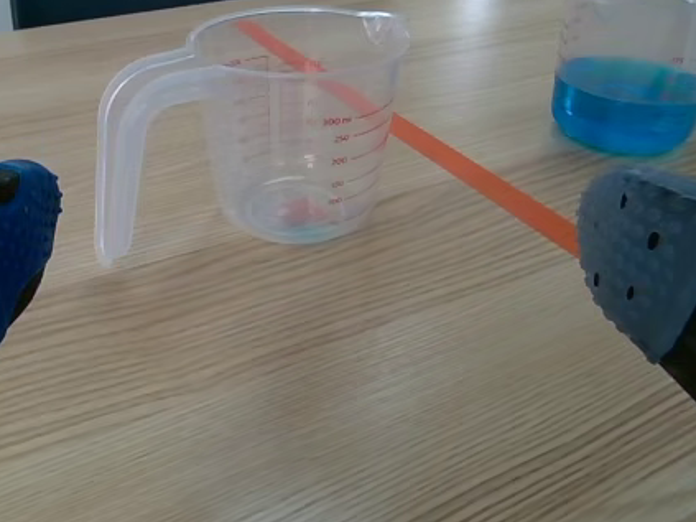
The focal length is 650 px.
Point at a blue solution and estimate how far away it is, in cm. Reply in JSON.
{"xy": [619, 106], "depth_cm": 34.0}
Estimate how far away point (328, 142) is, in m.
0.258
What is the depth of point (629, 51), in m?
0.327
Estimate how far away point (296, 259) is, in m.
0.288
